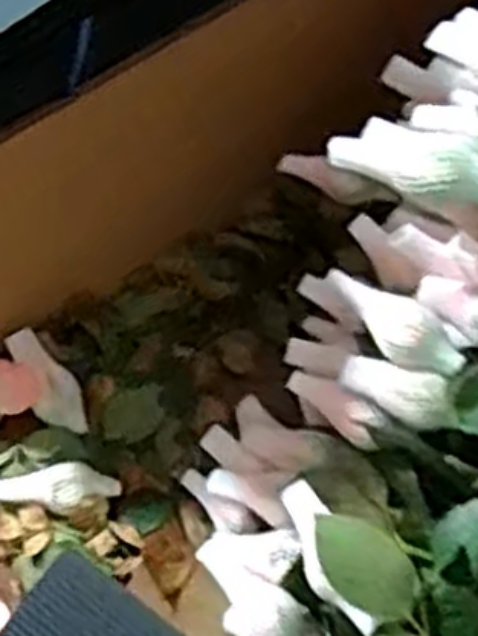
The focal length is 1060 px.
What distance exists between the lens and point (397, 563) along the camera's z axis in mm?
544

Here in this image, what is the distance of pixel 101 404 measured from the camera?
2.462 feet

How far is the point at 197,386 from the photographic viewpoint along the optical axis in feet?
2.520

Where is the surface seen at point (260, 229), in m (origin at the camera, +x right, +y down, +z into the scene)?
(0.017, -0.072, 0.864)

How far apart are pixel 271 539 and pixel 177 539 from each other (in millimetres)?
89

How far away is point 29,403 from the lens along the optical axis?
73.2cm

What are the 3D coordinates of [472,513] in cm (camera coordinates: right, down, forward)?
(12.0, 10.1, 58.2)

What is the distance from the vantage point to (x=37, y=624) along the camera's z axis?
49.4 centimetres

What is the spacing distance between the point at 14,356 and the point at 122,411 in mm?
86

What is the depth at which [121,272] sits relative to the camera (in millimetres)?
832

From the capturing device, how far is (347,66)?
0.829m

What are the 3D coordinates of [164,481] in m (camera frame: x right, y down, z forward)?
(-0.053, 0.112, 0.741)

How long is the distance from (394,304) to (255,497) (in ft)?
0.495

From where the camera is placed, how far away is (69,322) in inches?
30.78

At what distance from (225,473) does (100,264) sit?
225 millimetres

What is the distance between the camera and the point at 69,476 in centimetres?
70.2
